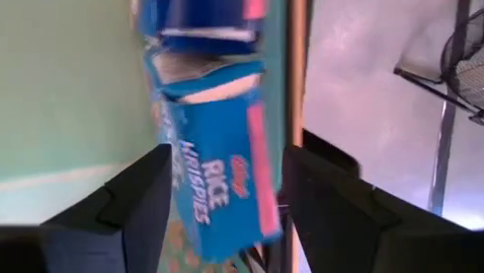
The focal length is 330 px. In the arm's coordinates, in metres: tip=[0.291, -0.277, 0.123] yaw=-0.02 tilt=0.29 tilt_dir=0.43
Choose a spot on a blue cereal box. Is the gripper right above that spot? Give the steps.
Blue cereal box: pixel (212, 166)
Going straight down, the gripper lands at: (219, 145)
Gap right in the image ~ -0.003 m
Gap up in the image ~ -0.008 m
Image right, in the arm's axes = (cos(yaw), sin(yaw)) = (cos(-0.02), sin(-0.02)) = (1.000, -0.020)
Image up, in the arm's axes = (-sin(yaw), cos(yaw)) = (0.020, 1.000)
Move = gap right * image right + gap up * image up = -0.003 * (1.000, -0.020) + (-0.008) * (0.020, 1.000) = (-0.003, -0.008) m
New position = tip + move = (0.291, -0.277) + (-0.003, -0.008) = (0.288, -0.285) m
Length of the move = sqrt((-0.003)**2 + (-0.008)**2) = 0.009 m
Lined up (within 0.02 m)? 0.009 < 0.02, so yes
